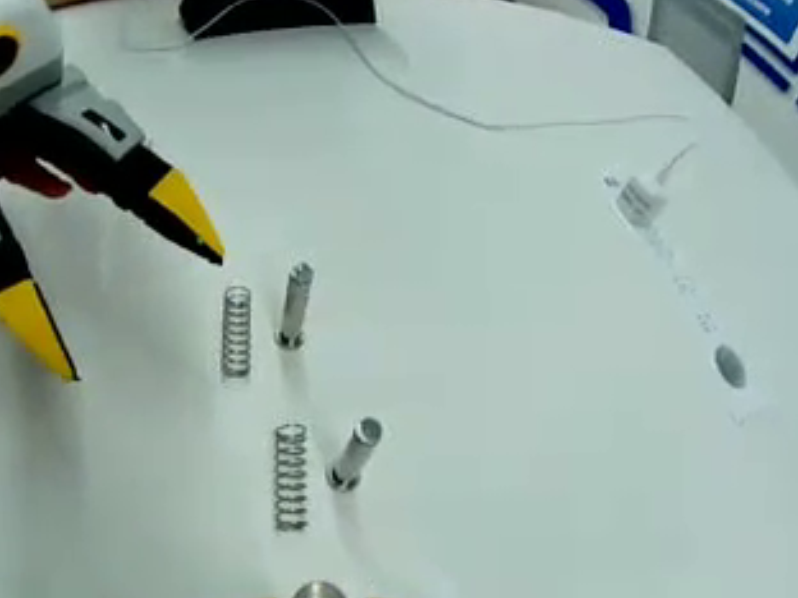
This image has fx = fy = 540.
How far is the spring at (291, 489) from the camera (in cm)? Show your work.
Actual size ≈ 5.3 cm
Edges: (291, 425), (291, 530)
Apparent size = 530 − 425 = 105 px
Distance = focal length × actual size ÷ apparent size = 540 × 5.3 ÷ 105 = 27.3 cm
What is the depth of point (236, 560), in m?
0.23
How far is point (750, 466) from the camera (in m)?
0.31
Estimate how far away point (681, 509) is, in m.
0.28
